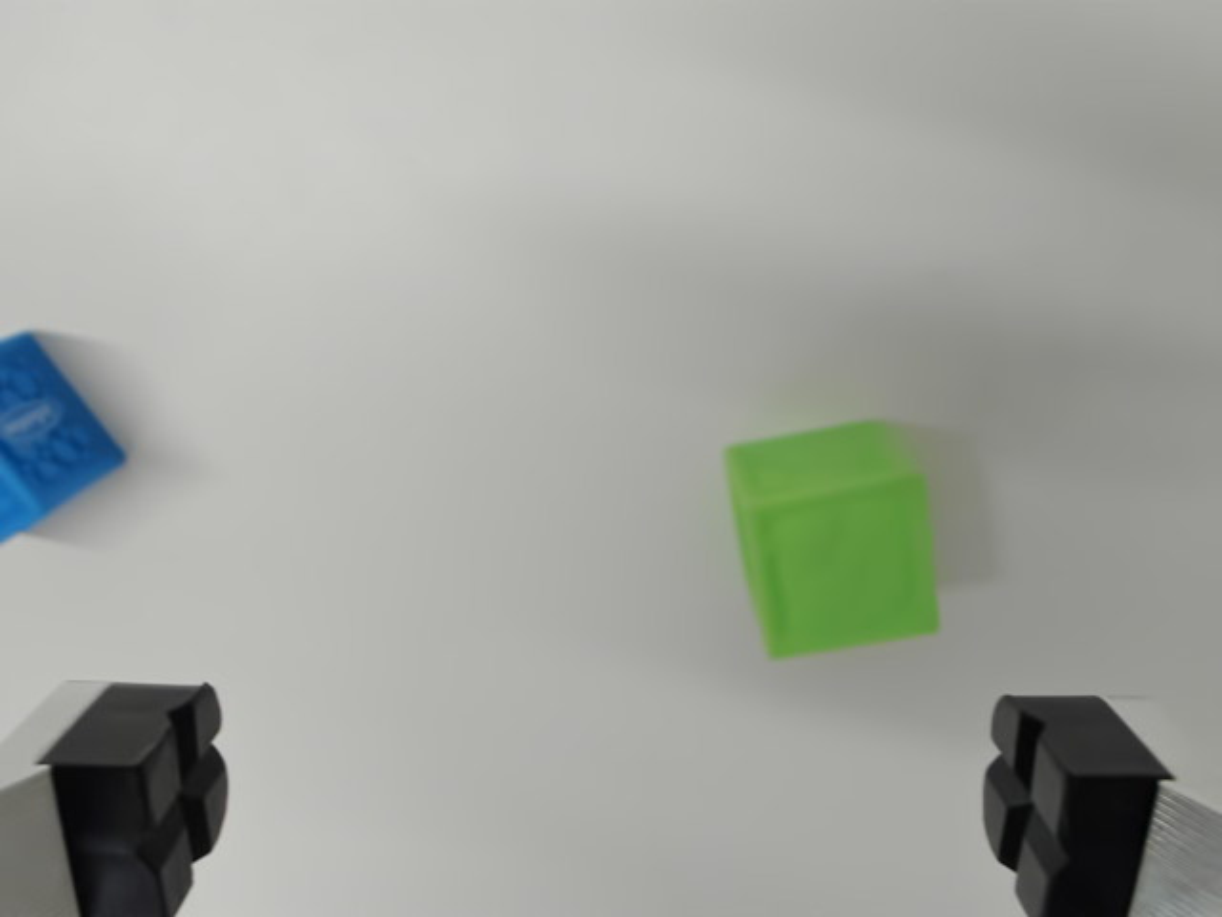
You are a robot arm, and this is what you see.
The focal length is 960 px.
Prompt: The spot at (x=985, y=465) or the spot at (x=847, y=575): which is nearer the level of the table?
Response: the spot at (x=985, y=465)

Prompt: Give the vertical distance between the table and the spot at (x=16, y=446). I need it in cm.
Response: 4.0 centimeters

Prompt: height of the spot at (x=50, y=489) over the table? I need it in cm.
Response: 4.1 centimeters

